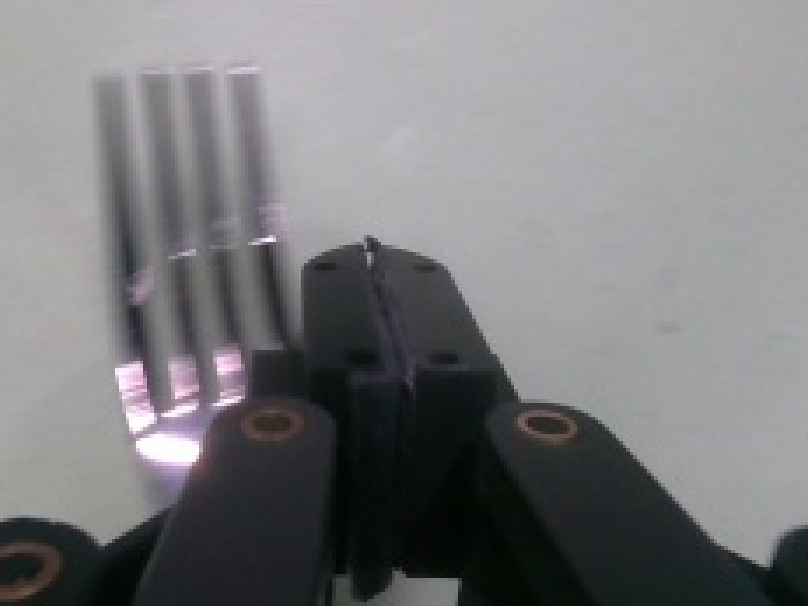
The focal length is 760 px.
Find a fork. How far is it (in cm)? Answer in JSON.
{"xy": [197, 211], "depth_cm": 10.7}
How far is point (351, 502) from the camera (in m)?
0.084
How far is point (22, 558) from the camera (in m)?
0.064
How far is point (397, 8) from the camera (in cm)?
11.8
